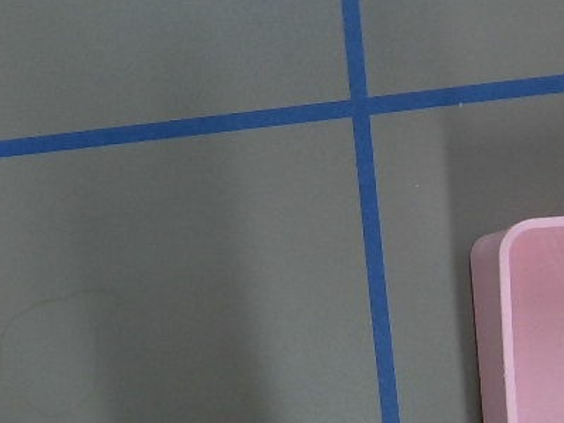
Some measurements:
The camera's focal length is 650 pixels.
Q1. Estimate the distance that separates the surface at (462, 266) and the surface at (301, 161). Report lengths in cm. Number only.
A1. 11.1

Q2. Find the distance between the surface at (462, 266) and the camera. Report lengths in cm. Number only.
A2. 37.7

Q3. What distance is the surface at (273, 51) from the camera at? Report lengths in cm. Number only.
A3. 38.5

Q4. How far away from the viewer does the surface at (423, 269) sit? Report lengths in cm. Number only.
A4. 37.8

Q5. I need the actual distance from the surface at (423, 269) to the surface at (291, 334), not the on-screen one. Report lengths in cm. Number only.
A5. 8.6

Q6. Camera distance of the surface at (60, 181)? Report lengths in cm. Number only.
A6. 39.2

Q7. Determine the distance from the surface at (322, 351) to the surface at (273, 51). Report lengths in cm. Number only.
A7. 17.8

